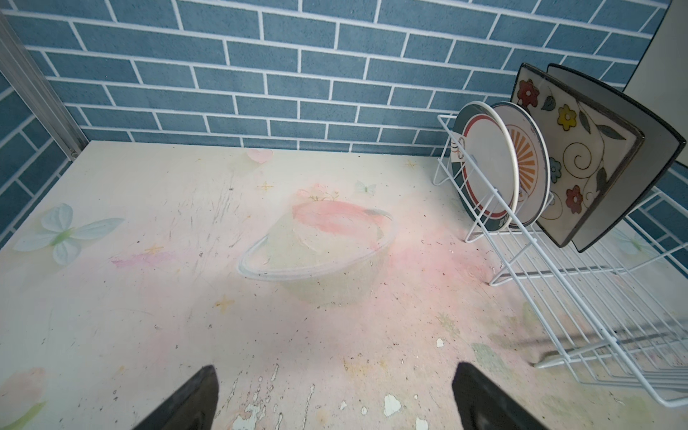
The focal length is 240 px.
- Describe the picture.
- A white wire rack holding round and square plates stands on the right of a worn, pale surface with faded floral patterns, in front of a blue brick-patterned wall, with two dark gripper fingers at the bottom edge.
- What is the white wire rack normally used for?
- It is normally used for holding dishes while they dry.
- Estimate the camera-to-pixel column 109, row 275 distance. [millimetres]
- From where the picture was taken, pixel column 109, row 275 is about 310 mm away.
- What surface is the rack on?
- It is on a worn, whitish surface with faded pink and green patterns.
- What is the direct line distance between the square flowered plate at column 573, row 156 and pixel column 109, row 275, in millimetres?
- The square flowered plate at column 573, row 156 and pixel column 109, row 275 sit about 637 mm from each other.
